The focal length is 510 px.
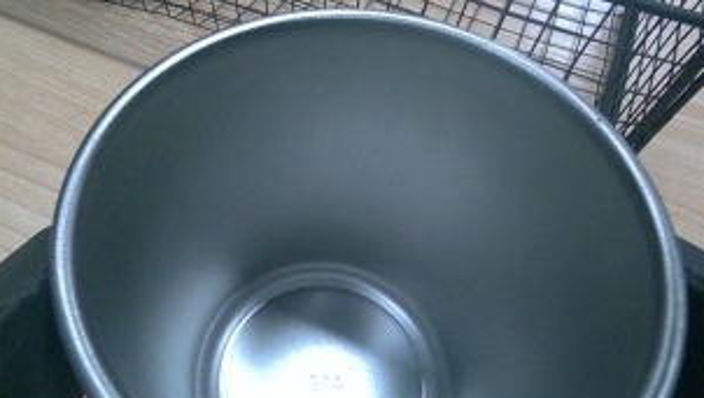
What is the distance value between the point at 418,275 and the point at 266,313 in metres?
0.035

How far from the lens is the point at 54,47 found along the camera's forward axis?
0.229 meters

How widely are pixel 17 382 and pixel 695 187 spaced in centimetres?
24.1

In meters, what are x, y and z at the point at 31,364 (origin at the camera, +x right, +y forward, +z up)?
(-0.040, 0.060, -0.021)

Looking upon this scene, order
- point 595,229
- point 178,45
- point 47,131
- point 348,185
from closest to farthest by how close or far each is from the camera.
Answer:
point 595,229 → point 348,185 → point 47,131 → point 178,45

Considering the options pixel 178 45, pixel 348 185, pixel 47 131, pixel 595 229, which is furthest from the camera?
pixel 178 45

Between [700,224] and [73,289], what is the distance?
22.3 cm

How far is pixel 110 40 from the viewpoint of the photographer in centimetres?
23.5

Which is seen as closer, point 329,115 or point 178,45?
point 329,115

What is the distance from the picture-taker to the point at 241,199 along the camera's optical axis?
3.83 inches

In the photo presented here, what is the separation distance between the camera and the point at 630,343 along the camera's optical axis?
0.232 ft

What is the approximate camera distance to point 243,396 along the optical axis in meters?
0.102

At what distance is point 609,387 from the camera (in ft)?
0.230

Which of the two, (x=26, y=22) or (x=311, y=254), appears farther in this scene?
(x=26, y=22)

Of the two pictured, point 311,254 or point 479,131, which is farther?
point 311,254

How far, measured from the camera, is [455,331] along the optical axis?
0.104 meters

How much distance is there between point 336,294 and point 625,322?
0.063m

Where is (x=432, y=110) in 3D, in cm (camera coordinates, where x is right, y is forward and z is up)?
(1.4, 9.3, 1.6)

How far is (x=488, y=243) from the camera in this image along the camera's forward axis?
0.097 m

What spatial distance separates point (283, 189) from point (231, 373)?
1.60 inches

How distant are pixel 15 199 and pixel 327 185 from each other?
0.146 metres

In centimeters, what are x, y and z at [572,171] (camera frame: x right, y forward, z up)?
(3.4, 8.3, 0.4)

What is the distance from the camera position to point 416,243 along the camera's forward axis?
107mm
